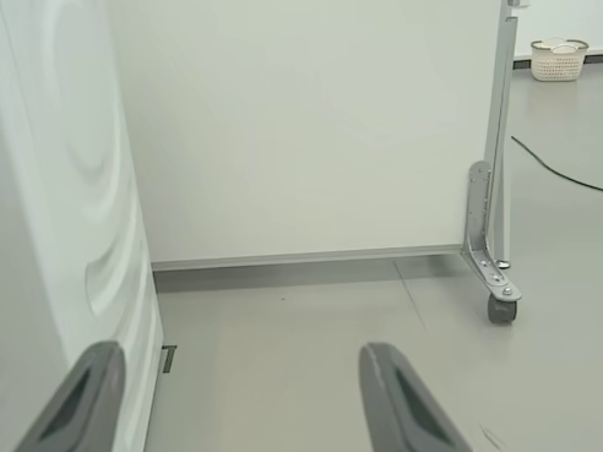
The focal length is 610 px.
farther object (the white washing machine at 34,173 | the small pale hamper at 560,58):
the small pale hamper
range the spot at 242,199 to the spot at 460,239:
42.3 centimeters
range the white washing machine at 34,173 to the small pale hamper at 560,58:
304.8 centimeters
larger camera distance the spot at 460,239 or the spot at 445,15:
the spot at 460,239
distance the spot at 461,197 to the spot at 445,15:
30.7 centimeters
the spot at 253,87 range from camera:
105.3 centimeters
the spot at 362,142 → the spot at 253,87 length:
20.9 centimeters
